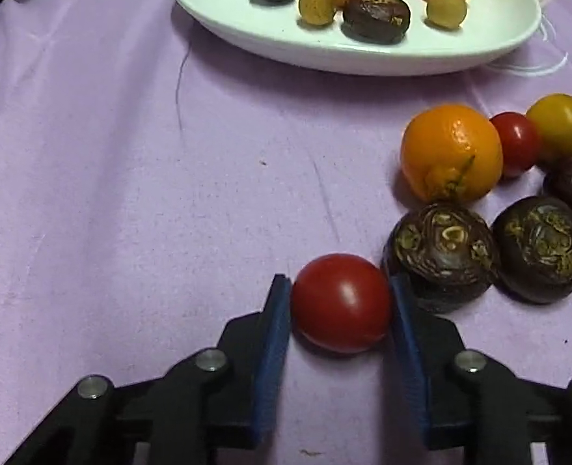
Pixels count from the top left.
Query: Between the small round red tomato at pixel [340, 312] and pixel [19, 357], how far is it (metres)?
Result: 0.123 meters
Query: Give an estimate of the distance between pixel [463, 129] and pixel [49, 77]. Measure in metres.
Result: 0.243 meters
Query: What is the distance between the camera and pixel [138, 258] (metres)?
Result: 0.146 meters
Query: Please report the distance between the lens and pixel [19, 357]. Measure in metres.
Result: 0.124 meters
